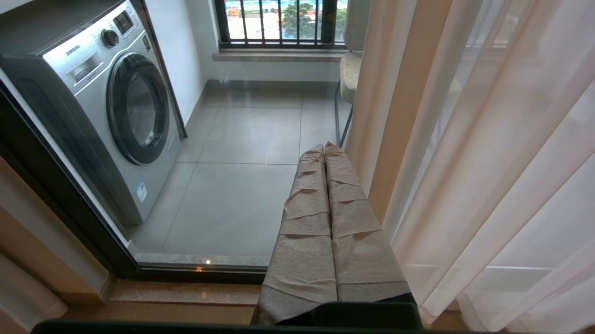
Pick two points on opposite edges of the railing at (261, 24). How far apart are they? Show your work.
Real span ≈ 74.8 cm
Opposite edges: (218, 24), (335, 24)
Apparent span = 335 − 218 = 117 px
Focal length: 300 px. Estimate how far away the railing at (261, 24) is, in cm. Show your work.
Depth = focal length × real span / apparent span = 300 × 74.8 / 117 = 191.8 cm
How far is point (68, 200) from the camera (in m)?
0.842
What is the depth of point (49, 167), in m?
0.754
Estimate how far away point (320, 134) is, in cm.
178.4
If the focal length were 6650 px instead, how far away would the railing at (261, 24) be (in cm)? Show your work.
Depth = focal length × real span / apparent span = 6650 × 74.8 / 117 = 4251.5 cm
